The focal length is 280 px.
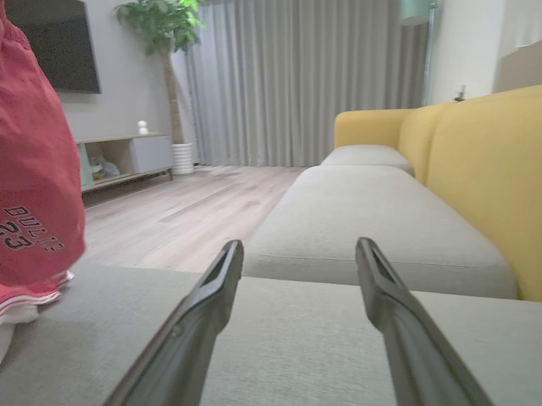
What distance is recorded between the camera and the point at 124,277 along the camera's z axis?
17.37 inches

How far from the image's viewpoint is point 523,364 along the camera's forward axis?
218mm

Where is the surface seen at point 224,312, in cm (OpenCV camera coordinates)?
(-1.4, 3.4, 8.4)

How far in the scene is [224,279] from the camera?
0.286ft

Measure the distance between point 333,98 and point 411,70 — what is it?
0.90 metres

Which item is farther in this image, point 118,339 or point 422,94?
point 422,94

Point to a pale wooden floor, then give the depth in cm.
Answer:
(187, 208), 210.9 cm

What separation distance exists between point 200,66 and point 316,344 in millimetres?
4170

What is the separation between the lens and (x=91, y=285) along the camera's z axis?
0.41 m

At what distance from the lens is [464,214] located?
812mm

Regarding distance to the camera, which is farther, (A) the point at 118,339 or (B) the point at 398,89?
(B) the point at 398,89

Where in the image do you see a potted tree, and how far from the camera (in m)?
(165, 22), 2.929 m

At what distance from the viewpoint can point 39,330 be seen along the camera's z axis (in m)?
0.31

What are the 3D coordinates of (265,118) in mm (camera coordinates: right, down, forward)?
(-63, -1093, 3742)

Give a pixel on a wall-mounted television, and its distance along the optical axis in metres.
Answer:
(61, 51), 2.253 metres

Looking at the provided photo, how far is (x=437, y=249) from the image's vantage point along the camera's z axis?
515mm

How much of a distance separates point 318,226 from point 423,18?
2.91 meters

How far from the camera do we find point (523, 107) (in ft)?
1.93

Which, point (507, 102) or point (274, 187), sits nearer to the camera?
point (507, 102)

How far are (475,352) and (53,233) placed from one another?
1.347 ft

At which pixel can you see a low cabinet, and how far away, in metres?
[126, 155], 2.655 metres
